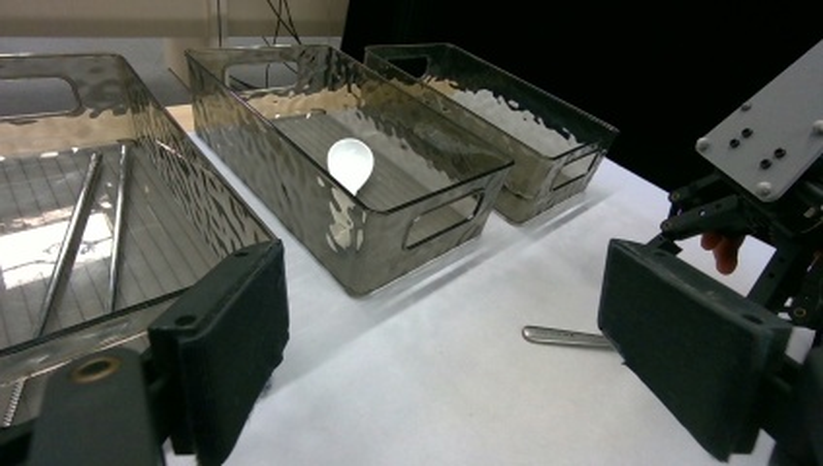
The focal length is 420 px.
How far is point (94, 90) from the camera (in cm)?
32.8
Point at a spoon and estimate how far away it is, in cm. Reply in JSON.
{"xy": [350, 152], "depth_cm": 39.4}
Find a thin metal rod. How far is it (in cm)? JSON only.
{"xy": [125, 150], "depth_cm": 35.1}
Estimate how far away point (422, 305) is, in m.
0.30
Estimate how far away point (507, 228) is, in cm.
39.9
